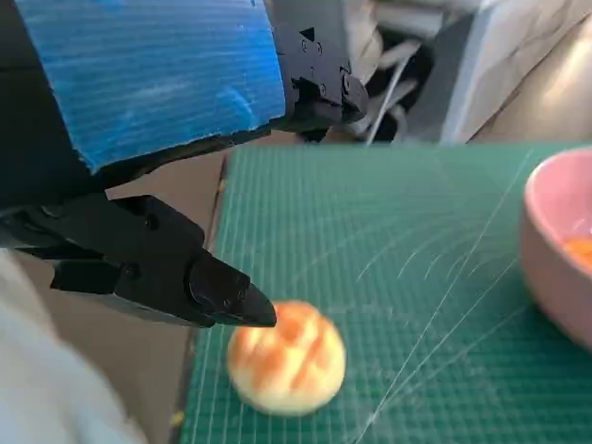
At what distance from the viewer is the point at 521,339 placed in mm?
285

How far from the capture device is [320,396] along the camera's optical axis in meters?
0.213

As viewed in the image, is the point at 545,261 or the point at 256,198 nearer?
the point at 545,261

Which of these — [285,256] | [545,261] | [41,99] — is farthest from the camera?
[285,256]

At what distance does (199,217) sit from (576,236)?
34.7 centimetres

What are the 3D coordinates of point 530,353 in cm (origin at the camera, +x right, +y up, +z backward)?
(17.7, -9.9, -27.6)

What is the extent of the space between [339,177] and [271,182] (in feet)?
0.265

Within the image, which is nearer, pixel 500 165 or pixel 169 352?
pixel 169 352

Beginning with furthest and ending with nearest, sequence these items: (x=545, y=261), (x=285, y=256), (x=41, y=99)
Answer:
(x=285, y=256)
(x=545, y=261)
(x=41, y=99)

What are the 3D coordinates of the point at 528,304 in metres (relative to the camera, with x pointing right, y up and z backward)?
(0.196, -0.070, -0.309)

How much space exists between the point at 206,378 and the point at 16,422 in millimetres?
119

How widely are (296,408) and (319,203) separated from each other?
232mm

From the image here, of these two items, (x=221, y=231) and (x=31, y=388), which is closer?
(x=31, y=388)

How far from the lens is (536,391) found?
25.5cm

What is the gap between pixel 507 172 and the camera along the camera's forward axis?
450mm

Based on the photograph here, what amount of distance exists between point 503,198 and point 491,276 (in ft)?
0.414

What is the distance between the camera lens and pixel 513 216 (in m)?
0.391

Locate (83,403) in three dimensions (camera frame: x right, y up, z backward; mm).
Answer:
(-142, -121, -243)

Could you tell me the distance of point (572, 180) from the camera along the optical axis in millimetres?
300

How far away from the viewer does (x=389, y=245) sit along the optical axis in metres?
0.360

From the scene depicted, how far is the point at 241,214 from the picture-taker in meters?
0.391

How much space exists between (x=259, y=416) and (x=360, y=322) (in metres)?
0.105

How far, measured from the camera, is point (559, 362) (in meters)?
0.271
